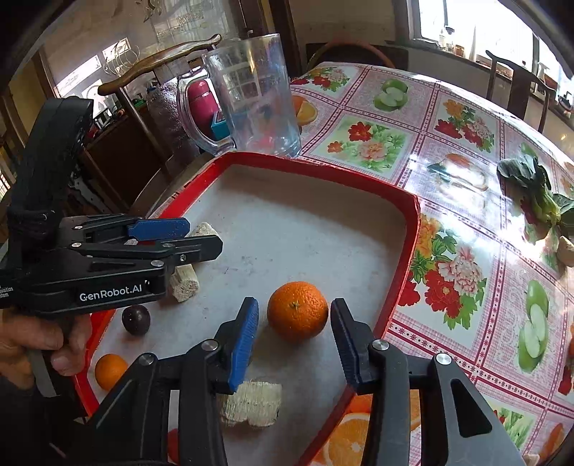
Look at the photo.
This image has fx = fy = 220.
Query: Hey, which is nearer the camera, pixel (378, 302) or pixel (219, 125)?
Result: pixel (378, 302)
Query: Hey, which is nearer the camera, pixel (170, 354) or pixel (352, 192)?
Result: pixel (170, 354)
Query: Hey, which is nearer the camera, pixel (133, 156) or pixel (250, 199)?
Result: pixel (250, 199)
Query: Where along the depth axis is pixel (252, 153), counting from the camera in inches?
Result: 8.3
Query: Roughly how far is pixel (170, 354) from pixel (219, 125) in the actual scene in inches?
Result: 12.1
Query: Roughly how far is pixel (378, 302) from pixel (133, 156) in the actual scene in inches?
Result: 46.6
